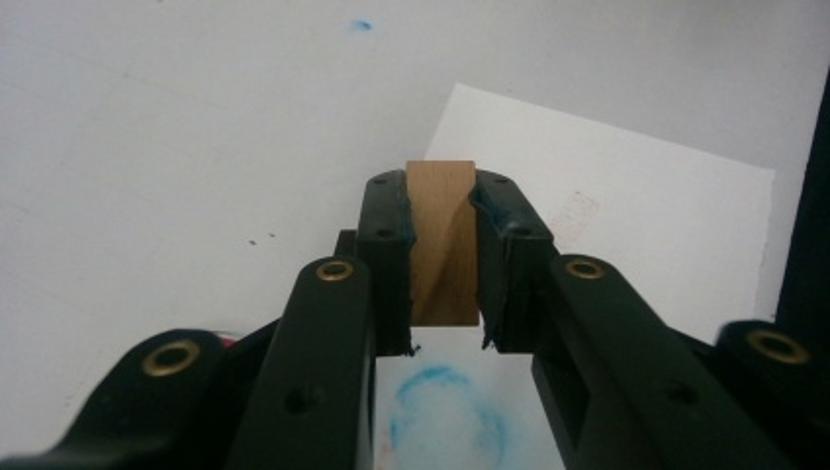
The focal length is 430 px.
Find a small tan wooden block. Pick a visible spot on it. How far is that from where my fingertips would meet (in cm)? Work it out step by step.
Where the fingertips would meet: at (433, 216), depth ≈ 10.8 cm
Small tan wooden block: at (439, 181), depth ≈ 9.9 cm
Ahead = object depth - fingertip depth = 9.9 - 10.8 = -0.9 cm
Right of the fingertips ≈ 0.1 cm
Down from the fingertips ≈ -0.8 cm
Distance = sqrt(ahead^2 + right^2 + down^2) = sqrt((-0.9)^2 + 0.1^2 + (-0.8)^2) = 1.2 cm
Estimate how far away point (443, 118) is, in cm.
21.1
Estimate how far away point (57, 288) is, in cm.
20.4
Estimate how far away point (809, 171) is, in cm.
18.5
